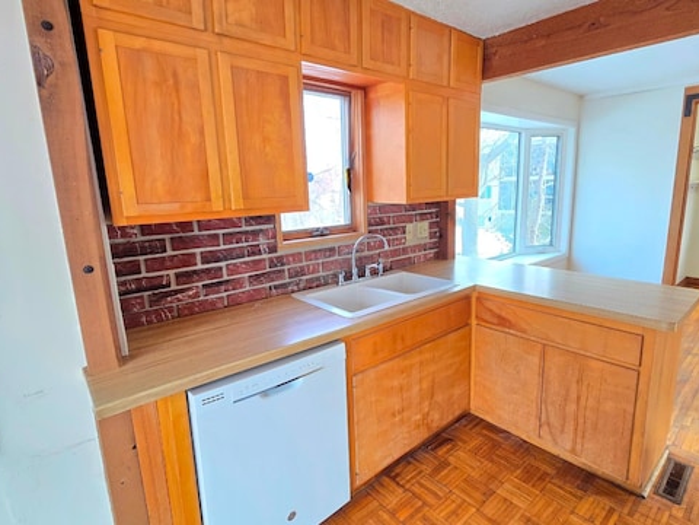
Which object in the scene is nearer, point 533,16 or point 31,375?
point 31,375

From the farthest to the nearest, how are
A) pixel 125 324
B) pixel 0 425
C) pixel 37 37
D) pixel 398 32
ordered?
pixel 398 32, pixel 125 324, pixel 0 425, pixel 37 37

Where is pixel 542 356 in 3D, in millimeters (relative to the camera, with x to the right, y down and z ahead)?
(953, 462, 1816)

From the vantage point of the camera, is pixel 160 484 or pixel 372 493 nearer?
pixel 160 484

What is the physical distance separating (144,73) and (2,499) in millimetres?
1390

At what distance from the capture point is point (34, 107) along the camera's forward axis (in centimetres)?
123

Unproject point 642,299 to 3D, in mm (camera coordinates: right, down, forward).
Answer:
(1320, 167, 1623)

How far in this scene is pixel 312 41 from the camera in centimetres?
161

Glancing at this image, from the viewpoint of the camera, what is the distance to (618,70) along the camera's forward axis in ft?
9.95

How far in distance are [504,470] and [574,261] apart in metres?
3.23

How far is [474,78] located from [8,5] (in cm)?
209

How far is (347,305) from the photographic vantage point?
84.6 inches

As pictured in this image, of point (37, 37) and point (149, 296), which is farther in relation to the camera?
point (149, 296)

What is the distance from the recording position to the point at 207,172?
1424mm

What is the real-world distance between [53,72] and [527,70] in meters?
2.17

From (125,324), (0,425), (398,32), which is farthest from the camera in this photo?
(398,32)

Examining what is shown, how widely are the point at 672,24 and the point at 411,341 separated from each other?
6.09ft

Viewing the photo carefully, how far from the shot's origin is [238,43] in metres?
1.42

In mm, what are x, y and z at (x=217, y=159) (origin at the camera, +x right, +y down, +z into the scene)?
(-469, -371, 1435)

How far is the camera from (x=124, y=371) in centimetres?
125

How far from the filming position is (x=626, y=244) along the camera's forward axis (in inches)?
152

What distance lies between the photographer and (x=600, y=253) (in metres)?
4.06

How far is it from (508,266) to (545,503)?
4.36 ft
